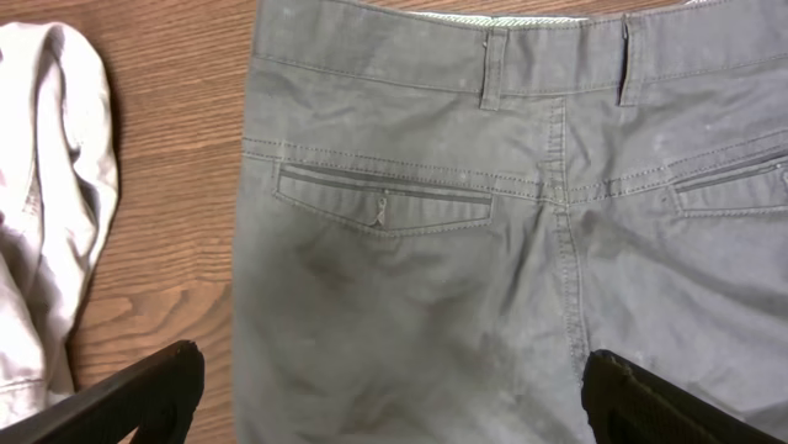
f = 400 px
fingertips to the back pocket at (384, 205) under 290 mm? Answer yes or no.
yes

fingertips to the grey fabric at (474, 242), forward component along the approach axis only, in mm?
145 mm

How far is the grey fabric laterally from where the fingertips are, in mm?
49 mm to the right

